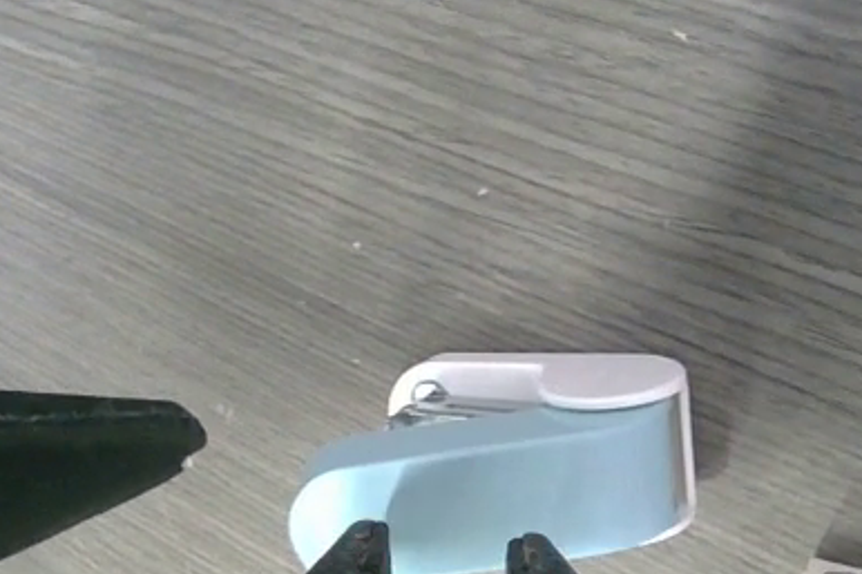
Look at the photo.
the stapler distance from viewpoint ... 6 inches
